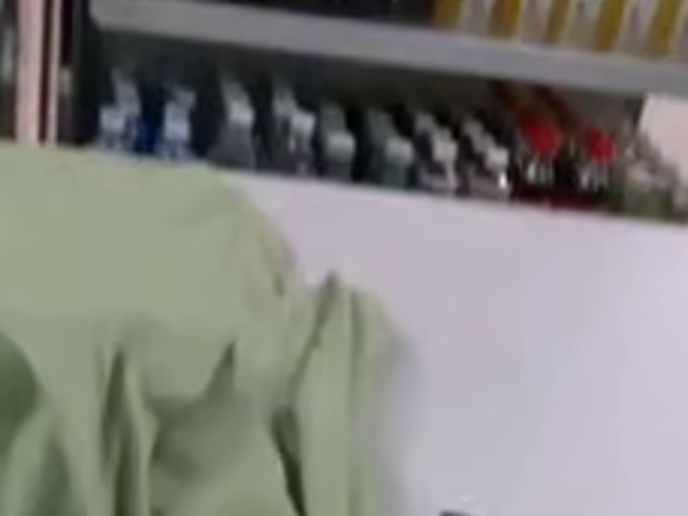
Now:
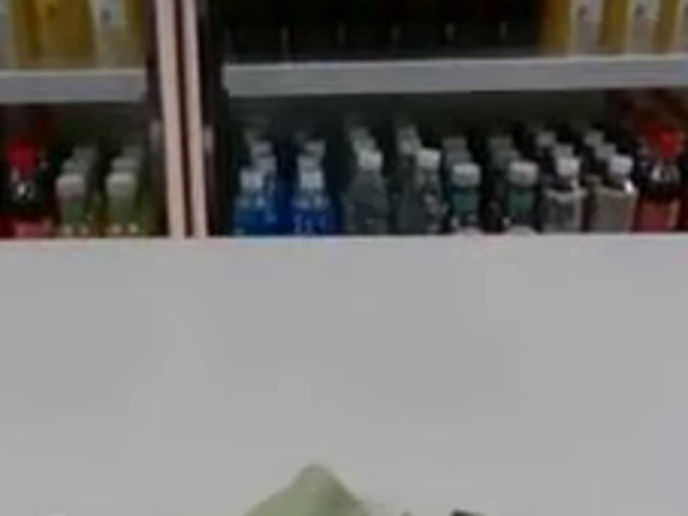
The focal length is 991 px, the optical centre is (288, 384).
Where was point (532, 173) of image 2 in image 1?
[408, 154]
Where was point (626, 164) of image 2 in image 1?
[502, 157]
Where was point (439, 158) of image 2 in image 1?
[313, 125]
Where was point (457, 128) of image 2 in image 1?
[335, 96]
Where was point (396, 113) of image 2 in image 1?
[274, 71]
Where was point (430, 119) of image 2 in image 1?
[307, 83]
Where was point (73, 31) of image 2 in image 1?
out of view
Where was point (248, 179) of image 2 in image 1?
[109, 120]
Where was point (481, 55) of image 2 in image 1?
[368, 21]
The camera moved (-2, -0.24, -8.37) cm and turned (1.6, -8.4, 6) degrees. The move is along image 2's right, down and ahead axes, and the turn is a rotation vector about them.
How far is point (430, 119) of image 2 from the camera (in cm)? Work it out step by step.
In image 1: (307, 83)
Lens distortion: small
With the camera's turn undone = (307, 83) rotated by (-1.6, 8.4, -6) degrees = (422, 102)
Parallax in y = 102 − 119 = -17 px
Pixels from centre = 102 − 384 = -282 px
Depth = (focal length × move down − pixels from centre × move ahead) / parallax = (991 × (-0.24) − (-282) × (-8.37)) / (-17) = (-237.84 − 2360.34) / (-17) = -2598.18 / (-17) = 152.8 cm
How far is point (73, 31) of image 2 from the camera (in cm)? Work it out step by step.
In image 1: out of view, so can't triangulate
Depth ≈ 128.2 cm
